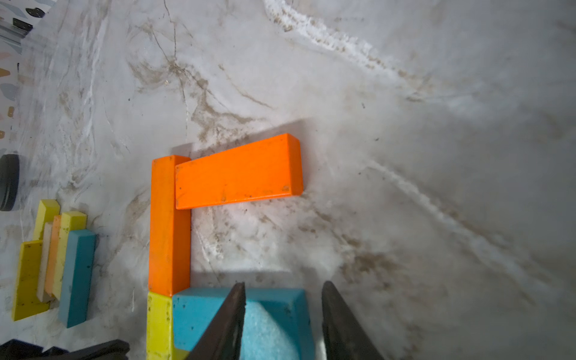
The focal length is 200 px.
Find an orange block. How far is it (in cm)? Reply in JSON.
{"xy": [169, 263], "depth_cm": 13.5}
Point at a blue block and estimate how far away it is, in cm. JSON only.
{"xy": [76, 278], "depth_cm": 21.1}
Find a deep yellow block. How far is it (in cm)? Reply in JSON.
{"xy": [73, 221], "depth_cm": 22.6}
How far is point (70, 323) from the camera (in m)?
0.209
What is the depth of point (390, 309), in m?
0.085
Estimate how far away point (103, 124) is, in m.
0.236
